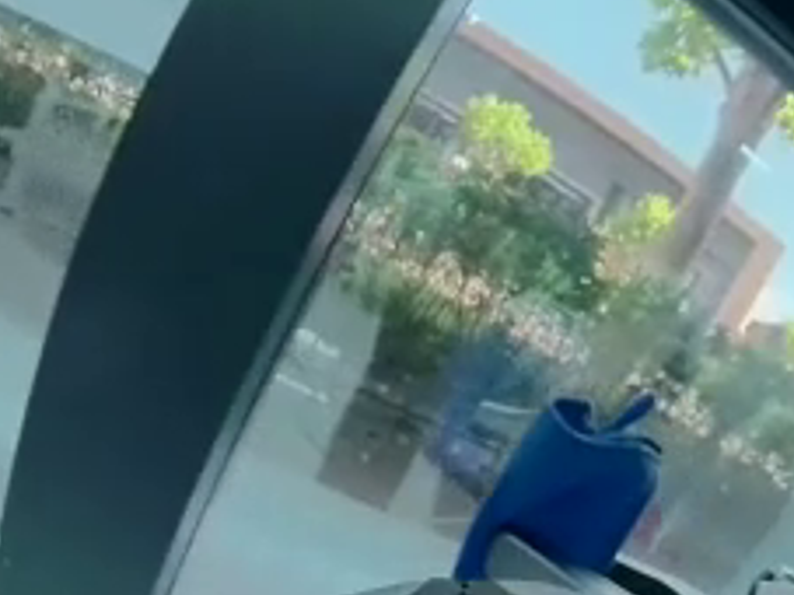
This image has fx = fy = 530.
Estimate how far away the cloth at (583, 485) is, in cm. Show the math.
True size ≈ 7.8 cm
Endpoints: (492, 488), (660, 483)
Size in pixels = √((660 − 492)² + (488 − 483)²) = 168 px
Depth = focal length × true size ÷ size in pixels = 530 × 7.8 ÷ 168 = 24.6 cm
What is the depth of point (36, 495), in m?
0.19
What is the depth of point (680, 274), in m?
0.38
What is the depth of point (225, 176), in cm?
17.0
